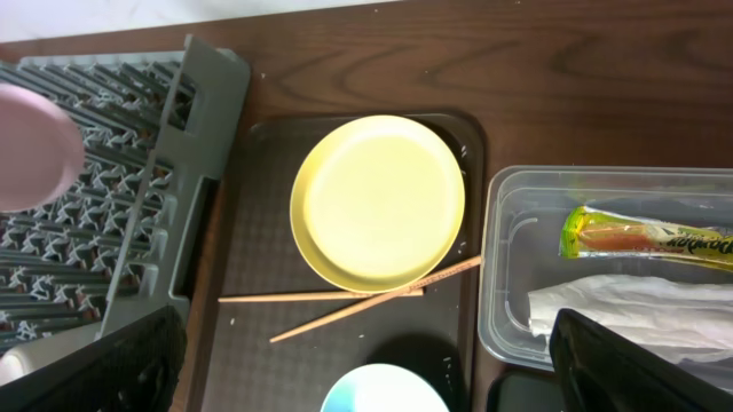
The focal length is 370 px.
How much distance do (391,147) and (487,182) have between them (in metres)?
0.108

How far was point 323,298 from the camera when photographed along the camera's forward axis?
1.284 ft

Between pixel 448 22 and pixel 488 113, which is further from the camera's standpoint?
pixel 448 22

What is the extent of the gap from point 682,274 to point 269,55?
0.502 m

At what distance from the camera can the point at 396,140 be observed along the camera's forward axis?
0.402 metres

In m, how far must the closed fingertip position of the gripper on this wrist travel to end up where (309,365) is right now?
0.320

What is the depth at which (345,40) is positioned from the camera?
46.3 cm

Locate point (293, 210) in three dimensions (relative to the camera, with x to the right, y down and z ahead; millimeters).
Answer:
(-76, 6, 408)

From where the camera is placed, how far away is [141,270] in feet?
1.320

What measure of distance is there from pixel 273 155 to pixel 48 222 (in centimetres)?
37.2

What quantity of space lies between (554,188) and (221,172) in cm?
38.0

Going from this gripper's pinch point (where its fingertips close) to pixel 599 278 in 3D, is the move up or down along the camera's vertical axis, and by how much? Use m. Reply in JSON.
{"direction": "down", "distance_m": 0.025}

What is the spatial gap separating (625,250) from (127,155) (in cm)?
57.9

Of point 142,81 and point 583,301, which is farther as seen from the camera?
point 142,81

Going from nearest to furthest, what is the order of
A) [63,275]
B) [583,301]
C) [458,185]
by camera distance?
[583,301]
[458,185]
[63,275]

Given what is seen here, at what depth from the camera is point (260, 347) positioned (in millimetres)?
405

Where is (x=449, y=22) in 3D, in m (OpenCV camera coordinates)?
(0.098, -0.207, 0.419)

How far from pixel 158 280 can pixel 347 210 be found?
0.734 feet

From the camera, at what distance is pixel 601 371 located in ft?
0.250

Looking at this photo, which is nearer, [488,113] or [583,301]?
[583,301]

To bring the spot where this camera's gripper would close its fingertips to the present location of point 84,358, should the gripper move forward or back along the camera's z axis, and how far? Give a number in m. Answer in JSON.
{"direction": "back", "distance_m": 0.027}

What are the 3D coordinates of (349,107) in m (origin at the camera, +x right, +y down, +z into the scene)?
(-0.016, -0.115, 0.438)

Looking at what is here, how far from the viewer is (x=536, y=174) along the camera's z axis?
0.859 ft

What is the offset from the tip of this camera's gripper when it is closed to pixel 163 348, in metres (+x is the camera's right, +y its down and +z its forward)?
(-0.046, -0.002, -0.010)

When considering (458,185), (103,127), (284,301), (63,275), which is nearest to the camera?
(458,185)

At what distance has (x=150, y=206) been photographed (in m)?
0.397

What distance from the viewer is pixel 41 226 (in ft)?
1.765
